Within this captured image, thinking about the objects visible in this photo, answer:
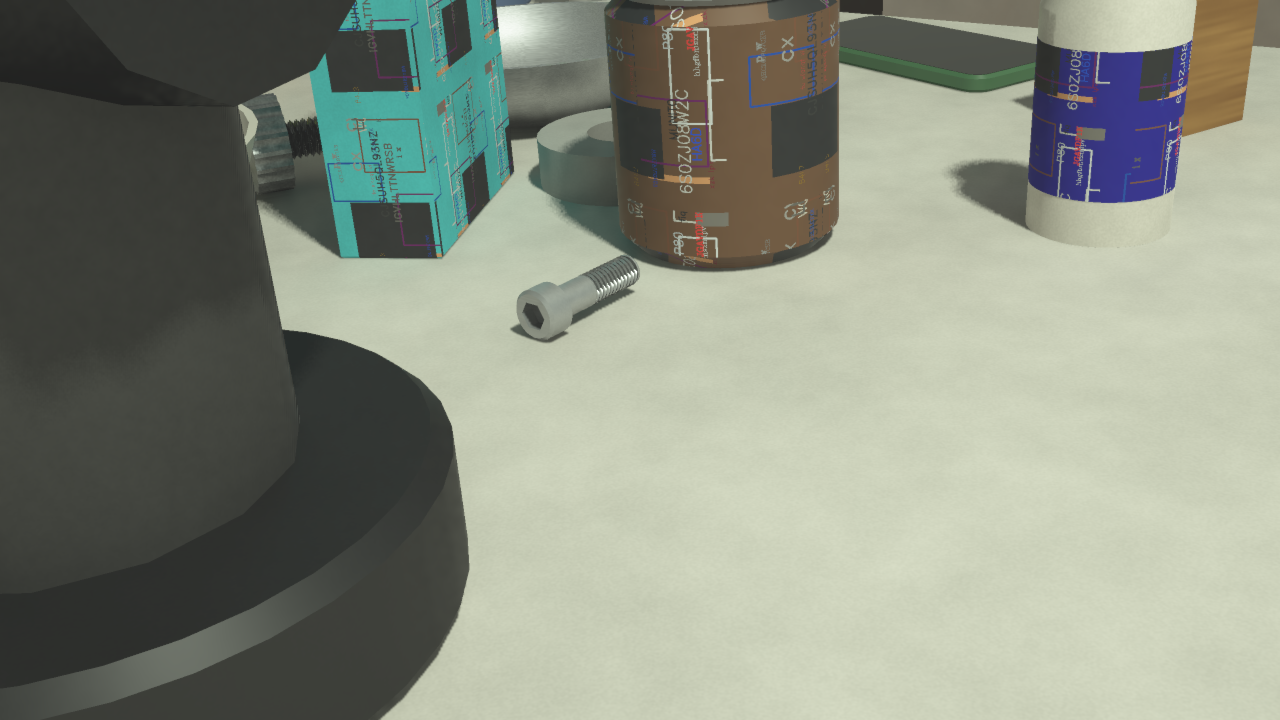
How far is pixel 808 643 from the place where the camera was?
0.249 meters

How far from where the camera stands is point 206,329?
8.78 inches

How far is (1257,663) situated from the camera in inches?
9.29

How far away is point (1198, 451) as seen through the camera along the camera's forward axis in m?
0.303

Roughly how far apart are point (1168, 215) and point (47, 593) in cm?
34.9

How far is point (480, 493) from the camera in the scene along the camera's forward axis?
30.7 cm

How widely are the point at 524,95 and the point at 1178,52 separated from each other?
0.864ft

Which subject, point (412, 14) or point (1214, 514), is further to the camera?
point (412, 14)

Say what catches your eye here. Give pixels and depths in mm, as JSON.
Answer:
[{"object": "bolt", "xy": [568, 299], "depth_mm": 379}]

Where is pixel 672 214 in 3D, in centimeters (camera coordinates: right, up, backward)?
(1.0, 4.6, -41.6)

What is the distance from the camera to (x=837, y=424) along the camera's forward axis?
0.326 metres

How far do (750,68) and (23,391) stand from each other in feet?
0.800

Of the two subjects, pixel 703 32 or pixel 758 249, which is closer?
pixel 703 32

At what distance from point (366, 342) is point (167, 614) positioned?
0.185m

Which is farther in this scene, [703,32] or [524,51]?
[524,51]

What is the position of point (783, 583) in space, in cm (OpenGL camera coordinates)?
(2.9, -4.5, -26.7)

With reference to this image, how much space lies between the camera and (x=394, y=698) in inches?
9.54

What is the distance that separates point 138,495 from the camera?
0.220 m
